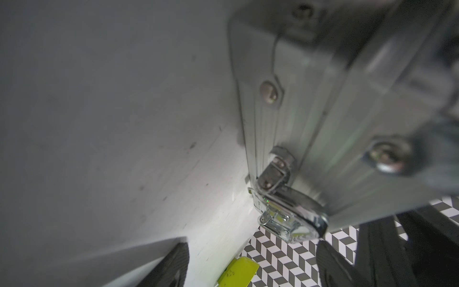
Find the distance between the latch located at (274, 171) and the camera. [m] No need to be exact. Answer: 0.06 meters
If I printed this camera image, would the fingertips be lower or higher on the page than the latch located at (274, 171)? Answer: lower
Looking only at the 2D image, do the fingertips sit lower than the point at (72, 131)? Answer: yes
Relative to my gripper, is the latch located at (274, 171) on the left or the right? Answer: right
